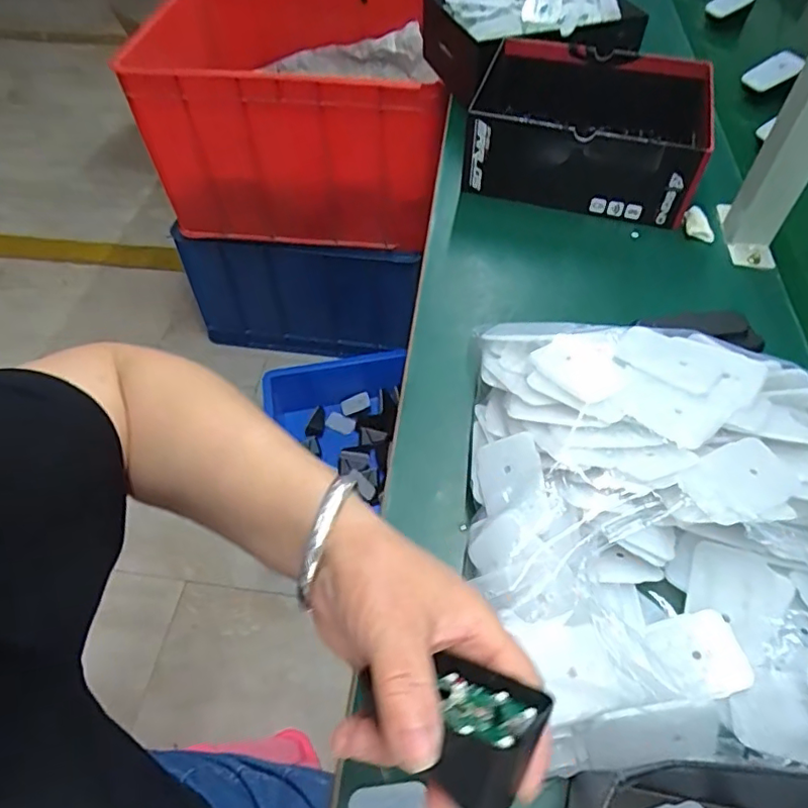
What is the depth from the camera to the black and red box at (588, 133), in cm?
62.1
